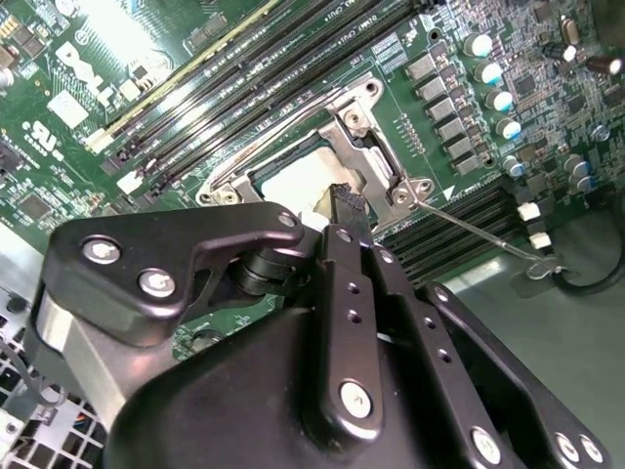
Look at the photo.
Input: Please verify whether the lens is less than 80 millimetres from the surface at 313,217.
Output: No.
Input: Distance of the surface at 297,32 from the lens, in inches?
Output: Along the camera's viewing axis, the surface at 297,32 is 6.0 inches out.
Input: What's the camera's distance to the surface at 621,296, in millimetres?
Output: Measured from the camera, the surface at 621,296 is 169 millimetres away.
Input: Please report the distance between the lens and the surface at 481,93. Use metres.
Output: The distance from the camera to the surface at 481,93 is 0.169 metres.
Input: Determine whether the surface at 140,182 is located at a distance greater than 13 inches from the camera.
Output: No.
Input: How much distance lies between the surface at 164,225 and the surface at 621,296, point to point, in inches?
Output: Between the surface at 164,225 and the surface at 621,296, the distance is 7.5 inches.
